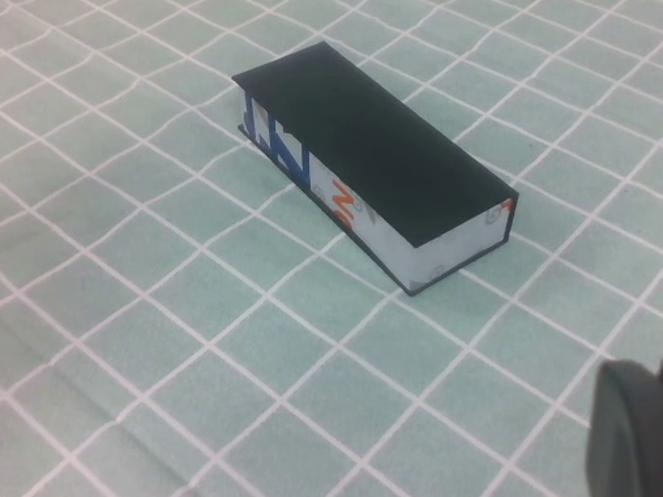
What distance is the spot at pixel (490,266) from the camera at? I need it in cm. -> 40.2 cm
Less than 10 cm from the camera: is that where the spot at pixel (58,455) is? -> Nope
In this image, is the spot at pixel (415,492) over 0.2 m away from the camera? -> Yep
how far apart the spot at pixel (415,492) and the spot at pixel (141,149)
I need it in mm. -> 266 mm
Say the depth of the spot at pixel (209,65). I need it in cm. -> 53.5 cm
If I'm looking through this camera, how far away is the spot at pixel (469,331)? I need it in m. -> 0.376 m
